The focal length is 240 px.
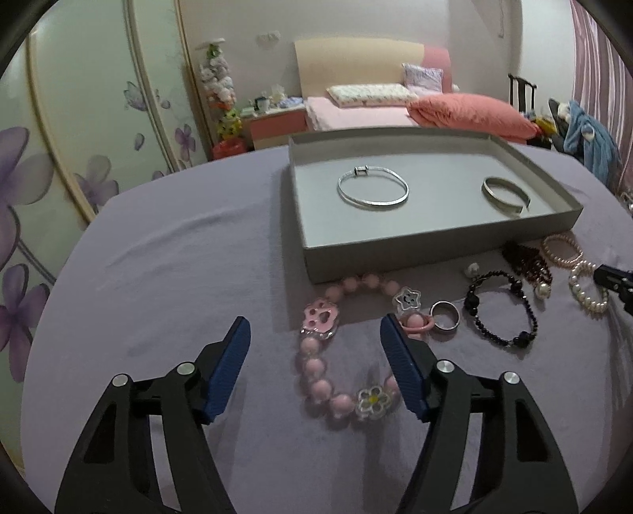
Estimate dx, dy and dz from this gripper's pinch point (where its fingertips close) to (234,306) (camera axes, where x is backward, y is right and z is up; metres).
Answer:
(-0.028, -0.055, 0.001)

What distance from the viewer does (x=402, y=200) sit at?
0.214 meters

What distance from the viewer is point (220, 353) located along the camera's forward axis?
8.1 cm

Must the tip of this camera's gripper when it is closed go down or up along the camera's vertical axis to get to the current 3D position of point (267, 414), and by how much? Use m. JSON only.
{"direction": "down", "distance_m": 0.050}

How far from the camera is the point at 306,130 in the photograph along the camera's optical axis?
170.8 centimetres

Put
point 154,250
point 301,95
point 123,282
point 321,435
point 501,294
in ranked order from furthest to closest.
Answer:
point 301,95
point 154,250
point 123,282
point 501,294
point 321,435

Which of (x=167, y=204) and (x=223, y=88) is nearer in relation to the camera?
(x=167, y=204)

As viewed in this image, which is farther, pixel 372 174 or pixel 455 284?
pixel 372 174

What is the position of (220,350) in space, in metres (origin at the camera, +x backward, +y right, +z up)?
(-0.083, -0.036, -0.036)

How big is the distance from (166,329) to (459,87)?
287.8 cm

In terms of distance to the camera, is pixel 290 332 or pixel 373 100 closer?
pixel 290 332

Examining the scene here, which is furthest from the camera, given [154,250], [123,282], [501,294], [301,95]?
[301,95]

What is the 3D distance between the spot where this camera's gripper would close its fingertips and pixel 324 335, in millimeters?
14

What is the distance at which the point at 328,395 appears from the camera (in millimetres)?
113

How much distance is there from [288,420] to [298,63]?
7.151ft

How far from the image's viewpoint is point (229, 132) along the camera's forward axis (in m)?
1.722

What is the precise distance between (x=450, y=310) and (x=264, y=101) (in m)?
2.014

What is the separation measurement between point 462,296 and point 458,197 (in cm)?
12.6

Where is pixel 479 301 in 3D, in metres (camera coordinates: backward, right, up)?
(-0.133, 0.108, -0.030)

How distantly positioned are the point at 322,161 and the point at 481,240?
0.207 meters

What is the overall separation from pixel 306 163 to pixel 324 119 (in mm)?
1279

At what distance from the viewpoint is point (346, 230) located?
197mm

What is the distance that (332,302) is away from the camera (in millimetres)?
152

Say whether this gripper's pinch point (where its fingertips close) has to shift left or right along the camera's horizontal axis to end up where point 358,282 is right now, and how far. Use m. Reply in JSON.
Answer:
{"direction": "right", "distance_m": 0.028}

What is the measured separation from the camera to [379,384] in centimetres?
11.5

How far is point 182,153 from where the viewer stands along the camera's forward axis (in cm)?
135.3

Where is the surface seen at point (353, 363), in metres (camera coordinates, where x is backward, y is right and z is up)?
(-0.126, 0.021, -0.059)
